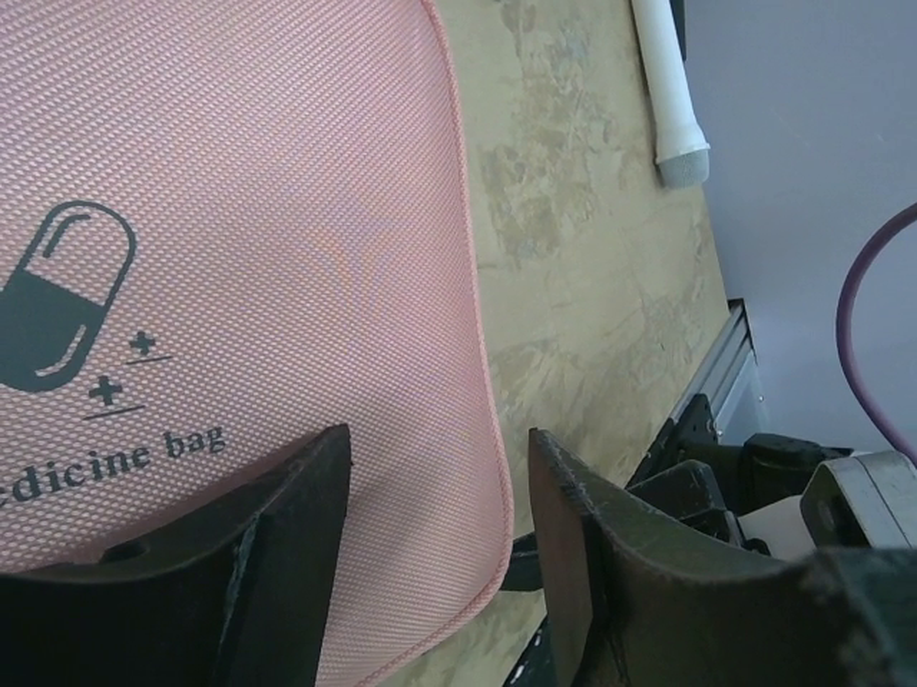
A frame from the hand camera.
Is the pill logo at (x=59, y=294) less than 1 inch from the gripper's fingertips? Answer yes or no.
No
